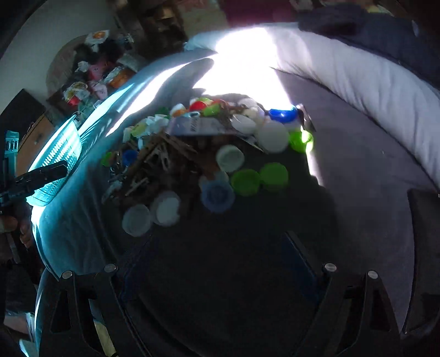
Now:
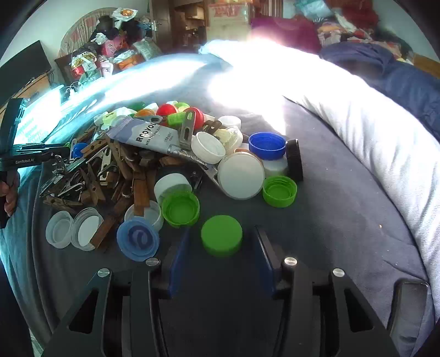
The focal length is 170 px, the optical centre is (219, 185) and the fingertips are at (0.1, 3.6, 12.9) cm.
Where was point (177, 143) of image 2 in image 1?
[221, 126]
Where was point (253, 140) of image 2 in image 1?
[273, 112]
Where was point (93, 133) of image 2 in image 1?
[132, 142]
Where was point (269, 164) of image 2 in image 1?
[289, 125]
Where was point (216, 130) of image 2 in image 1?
[243, 111]
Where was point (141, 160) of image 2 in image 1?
[198, 144]
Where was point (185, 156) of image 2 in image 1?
[231, 133]
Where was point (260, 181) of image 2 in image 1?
[287, 137]
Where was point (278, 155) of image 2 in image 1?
[293, 118]
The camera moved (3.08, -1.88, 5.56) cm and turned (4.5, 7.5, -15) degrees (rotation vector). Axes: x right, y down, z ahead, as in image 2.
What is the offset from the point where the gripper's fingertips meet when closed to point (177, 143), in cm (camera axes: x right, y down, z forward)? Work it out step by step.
Same point in image 1: (221, 126)
Lens distortion: too large to triangulate
Depth by eye ≈ 14.5 cm
Right of the camera ≈ -3.7 cm
Down from the camera ≈ -3.8 cm
Offset = (right, down, depth) - fingertips = (-3.7, -3.8, 14.5) - (0.1, 3.6, 12.9) = (-3.8, -7.4, 1.6) cm
Would the fingertips close on that exact spot? no
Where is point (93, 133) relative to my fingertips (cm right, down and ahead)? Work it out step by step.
Same point in image 1: (132, 142)
Lens distortion: too large to triangulate
Depth by eye ≈ 21.7 cm
Right of the camera ≈ -21.2 cm
Down from the camera ≈ -8.8 cm
Offset = (right, down, depth) - fingertips = (-21.2, -8.8, 21.7) - (0.1, 3.6, 12.9) = (-21.3, -12.4, 8.8) cm
Would the fingertips close on that exact spot? no
